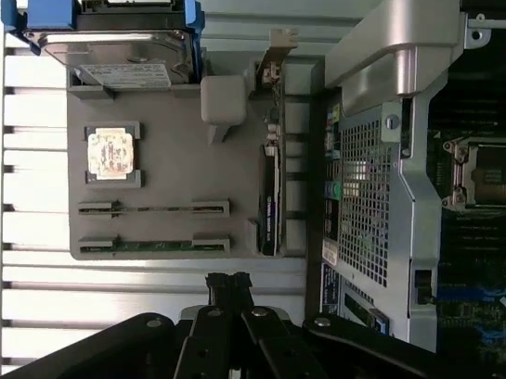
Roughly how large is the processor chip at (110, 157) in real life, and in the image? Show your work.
True size ≈ 4.9 cm
Opposite edges: (110, 128), (110, 179)
Size in the image = 179 - 128 = 51 px
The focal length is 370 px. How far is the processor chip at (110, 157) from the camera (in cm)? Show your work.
Distance = focal length * true size / size in the image = 370 * 4.9 / 51 = 35.5 cm
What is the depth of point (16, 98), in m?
0.37
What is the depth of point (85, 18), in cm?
21.5
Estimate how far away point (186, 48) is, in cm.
24.5
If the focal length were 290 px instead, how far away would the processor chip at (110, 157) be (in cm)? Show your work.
Distance = focal length * true size / size in the image = 290 * 4.9 / 51 = 27.9 cm
